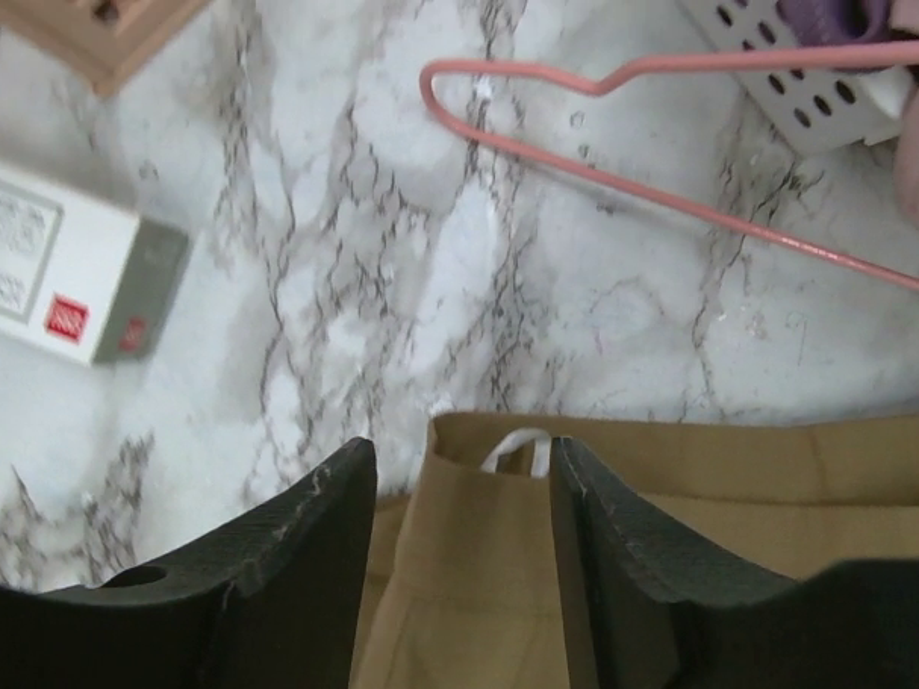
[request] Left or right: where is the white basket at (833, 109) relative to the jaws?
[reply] right
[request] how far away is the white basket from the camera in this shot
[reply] about 207 mm
